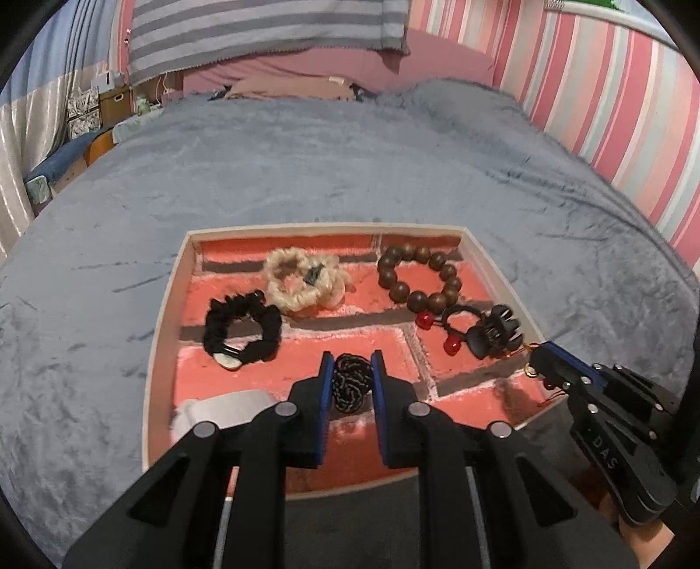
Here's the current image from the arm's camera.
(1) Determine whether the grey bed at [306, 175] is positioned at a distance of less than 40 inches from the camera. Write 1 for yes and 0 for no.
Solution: 1
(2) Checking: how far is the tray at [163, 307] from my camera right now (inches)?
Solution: 6.8 inches
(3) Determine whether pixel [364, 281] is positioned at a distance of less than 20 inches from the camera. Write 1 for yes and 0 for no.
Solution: 1
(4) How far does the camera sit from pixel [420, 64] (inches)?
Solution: 46.5 inches
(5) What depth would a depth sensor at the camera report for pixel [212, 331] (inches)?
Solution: 7.4 inches
